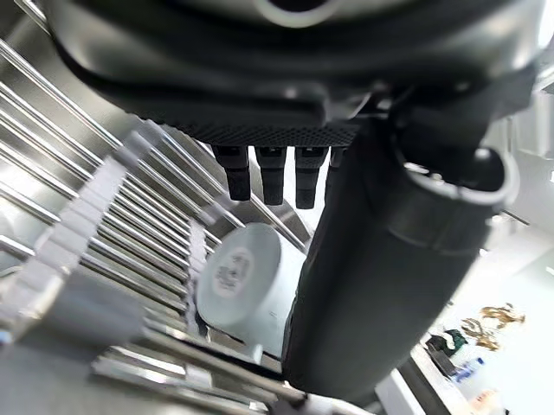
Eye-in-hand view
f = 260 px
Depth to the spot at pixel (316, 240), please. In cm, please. approximately 6.3 cm
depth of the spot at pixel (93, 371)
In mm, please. approximately 90 mm
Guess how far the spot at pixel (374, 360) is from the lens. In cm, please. approximately 6.9 cm
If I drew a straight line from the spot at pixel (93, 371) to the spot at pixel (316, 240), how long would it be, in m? approximately 0.093 m
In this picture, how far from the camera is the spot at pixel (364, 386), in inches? approximately 3.1 in
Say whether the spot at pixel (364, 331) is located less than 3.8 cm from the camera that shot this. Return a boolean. false
